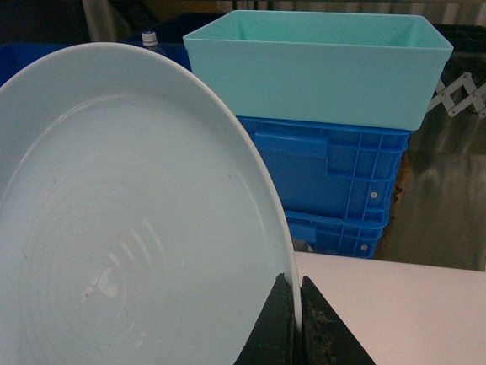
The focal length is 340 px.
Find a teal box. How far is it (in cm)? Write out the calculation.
Position in the image: (335, 67)
Edges: (188, 53), (440, 75)
Span in pixels = √((440 − 188)² + (75 − 53)²) = 253 px
Actual span ≈ 30.9 cm
Distance = focal length × actual span ÷ span in pixels = 340 × 30.9 ÷ 253 = 41.5 cm
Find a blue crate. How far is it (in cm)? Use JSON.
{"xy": [335, 170], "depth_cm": 50.0}
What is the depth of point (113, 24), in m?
1.315
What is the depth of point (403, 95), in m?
0.410
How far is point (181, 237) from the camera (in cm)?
12.0
